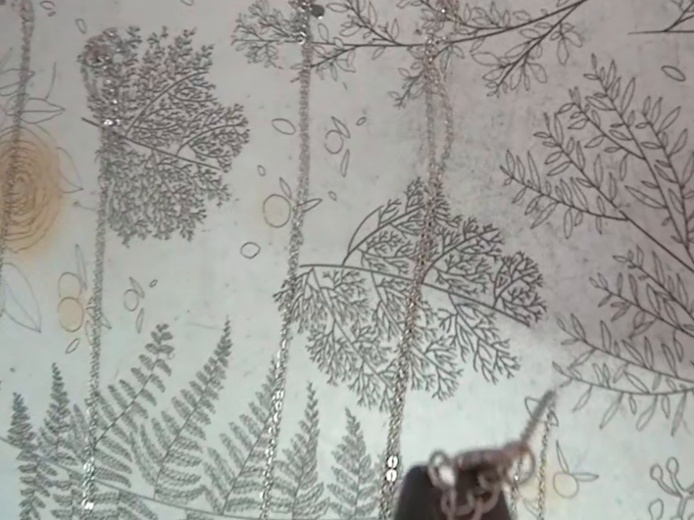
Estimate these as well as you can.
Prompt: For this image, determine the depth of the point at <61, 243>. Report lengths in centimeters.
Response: 23.0 cm

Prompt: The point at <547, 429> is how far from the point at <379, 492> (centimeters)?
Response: 4.9 cm

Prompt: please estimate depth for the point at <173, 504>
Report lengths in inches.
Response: 8.7 in

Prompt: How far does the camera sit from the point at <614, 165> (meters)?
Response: 0.151 m

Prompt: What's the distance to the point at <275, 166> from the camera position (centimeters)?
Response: 19.3 cm

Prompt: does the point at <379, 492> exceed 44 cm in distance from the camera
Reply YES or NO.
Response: NO

